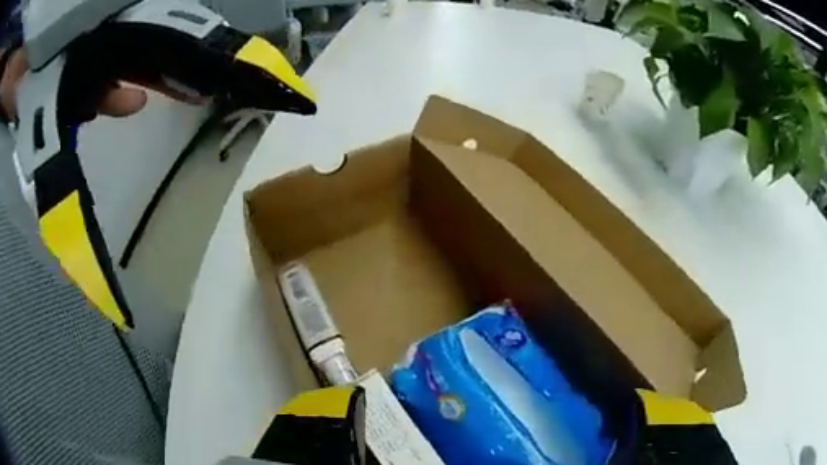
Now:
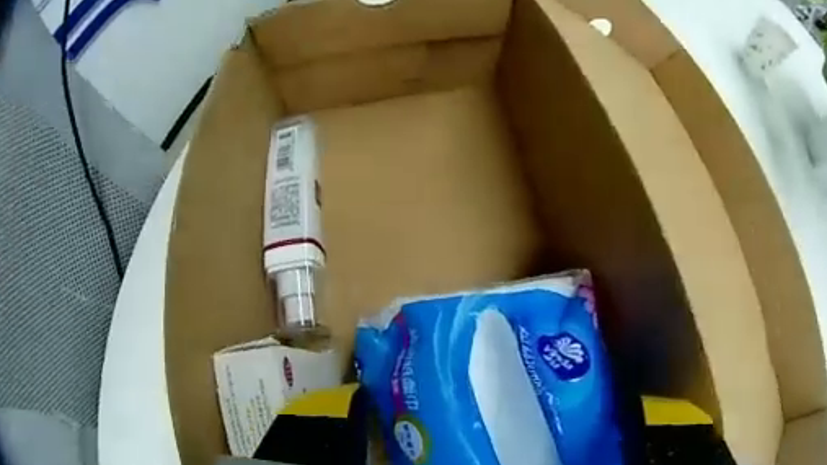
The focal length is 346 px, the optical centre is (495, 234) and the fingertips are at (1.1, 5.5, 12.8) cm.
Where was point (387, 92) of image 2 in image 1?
[344, 229]
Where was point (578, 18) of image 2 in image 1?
[453, 146]
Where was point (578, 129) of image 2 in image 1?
[475, 221]
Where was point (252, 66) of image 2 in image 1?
[253, 231]
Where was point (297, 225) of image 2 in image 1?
[327, 329]
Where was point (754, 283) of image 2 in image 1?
[629, 272]
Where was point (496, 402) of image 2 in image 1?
[489, 371]
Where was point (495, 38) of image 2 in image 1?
[404, 174]
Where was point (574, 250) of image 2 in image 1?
[498, 291]
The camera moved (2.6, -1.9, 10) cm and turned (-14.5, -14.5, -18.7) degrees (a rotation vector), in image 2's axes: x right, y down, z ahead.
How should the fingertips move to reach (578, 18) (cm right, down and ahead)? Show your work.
Same point in image 1: (453, 146)
Lens distortion: too large to triangulate
Estimated depth: about 17.6 cm
Right of the camera: about 5.0 cm
Down from the camera: about -13.1 cm
Offset = (right, down, depth) - fingertips = (5.0, -13.1, 17.6) - (1.1, 5.5, 12.8) = (3.9, -18.6, 4.8) cm
Between the fingers? no
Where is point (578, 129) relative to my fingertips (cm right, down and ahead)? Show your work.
Same point in image 1: (475, 221)
Lens distortion: too large to triangulate
Estimated depth: about 13.6 cm
Right of the camera: about 3.4 cm
Down from the camera: about -4.3 cm
Offset = (right, down, depth) - fingertips = (3.4, -4.3, 13.6) - (1.1, 5.5, 12.8) = (2.3, -9.8, 0.8) cm
Between the fingers? no
